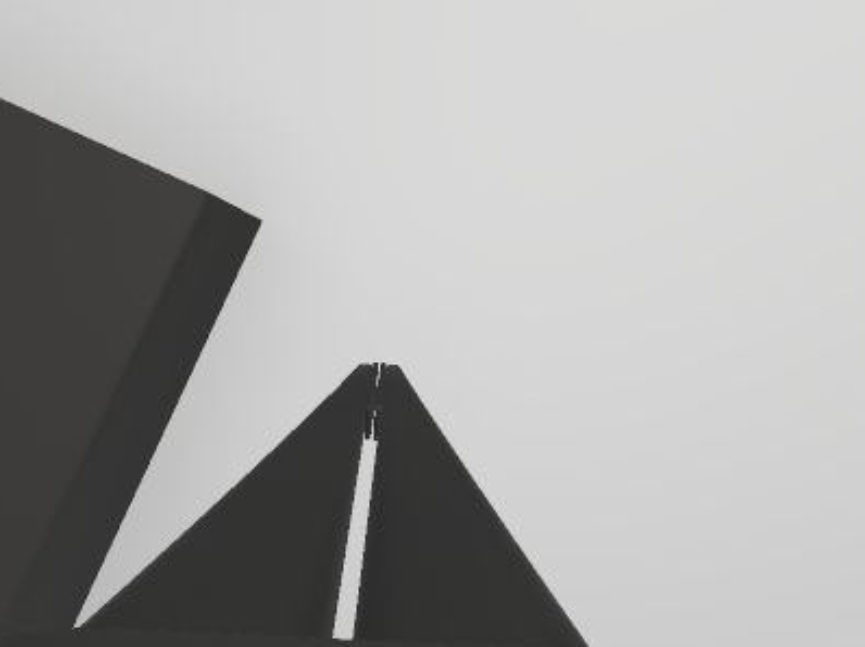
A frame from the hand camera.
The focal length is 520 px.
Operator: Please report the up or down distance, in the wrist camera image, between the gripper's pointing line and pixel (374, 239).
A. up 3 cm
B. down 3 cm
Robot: A. up 3 cm
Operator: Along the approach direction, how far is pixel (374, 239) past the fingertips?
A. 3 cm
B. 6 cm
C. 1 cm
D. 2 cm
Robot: A. 3 cm
